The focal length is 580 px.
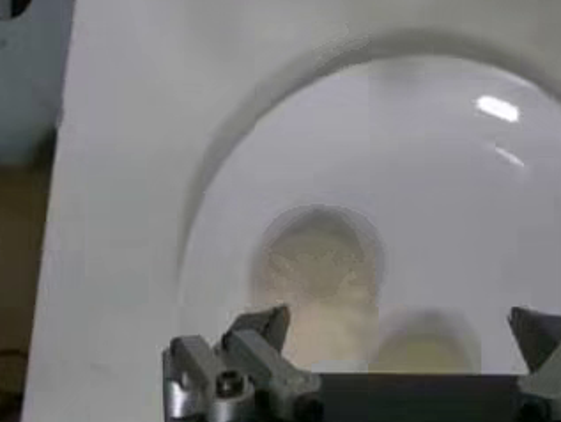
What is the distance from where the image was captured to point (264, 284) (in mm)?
379

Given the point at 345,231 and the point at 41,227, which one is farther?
the point at 41,227

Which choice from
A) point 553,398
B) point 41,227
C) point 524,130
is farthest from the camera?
point 41,227

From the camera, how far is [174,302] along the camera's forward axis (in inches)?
15.32

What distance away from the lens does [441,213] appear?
0.384 metres

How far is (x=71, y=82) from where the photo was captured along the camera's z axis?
0.390 metres

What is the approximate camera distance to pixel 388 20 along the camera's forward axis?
387 mm

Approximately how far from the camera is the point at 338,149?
1.238 feet

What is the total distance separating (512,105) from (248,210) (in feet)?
0.613

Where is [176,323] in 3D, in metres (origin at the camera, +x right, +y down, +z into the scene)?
(-0.064, 0.071, 0.389)

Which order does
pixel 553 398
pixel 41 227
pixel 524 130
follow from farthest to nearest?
pixel 41 227 → pixel 524 130 → pixel 553 398

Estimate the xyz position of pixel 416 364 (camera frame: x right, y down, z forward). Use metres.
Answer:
(0.092, 0.103, 0.384)

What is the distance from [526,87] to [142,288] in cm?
28.2

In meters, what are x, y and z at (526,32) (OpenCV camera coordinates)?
(0.175, -0.127, 0.386)

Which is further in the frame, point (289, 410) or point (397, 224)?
point (397, 224)

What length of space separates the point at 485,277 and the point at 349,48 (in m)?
0.182

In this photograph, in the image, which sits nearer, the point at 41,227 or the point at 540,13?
the point at 540,13

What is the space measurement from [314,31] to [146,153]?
0.136 metres

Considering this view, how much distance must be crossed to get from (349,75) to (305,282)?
0.134 metres

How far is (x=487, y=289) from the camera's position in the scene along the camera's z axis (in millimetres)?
386

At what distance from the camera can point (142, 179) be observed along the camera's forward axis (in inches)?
15.33

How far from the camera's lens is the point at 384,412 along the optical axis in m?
0.148

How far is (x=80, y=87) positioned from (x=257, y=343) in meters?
0.271
